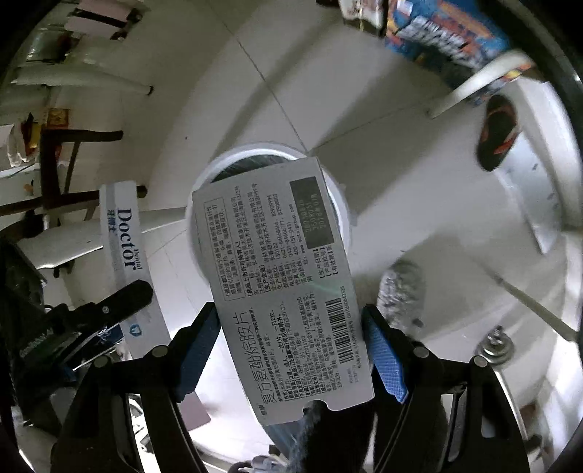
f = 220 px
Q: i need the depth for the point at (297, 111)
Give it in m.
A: 0.488 m
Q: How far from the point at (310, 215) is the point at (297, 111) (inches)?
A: 19.4 in
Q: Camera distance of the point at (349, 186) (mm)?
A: 496 mm
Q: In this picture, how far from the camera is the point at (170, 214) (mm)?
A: 571 mm
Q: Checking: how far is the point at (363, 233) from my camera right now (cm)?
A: 51.1 cm
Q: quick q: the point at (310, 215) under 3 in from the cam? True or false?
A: false
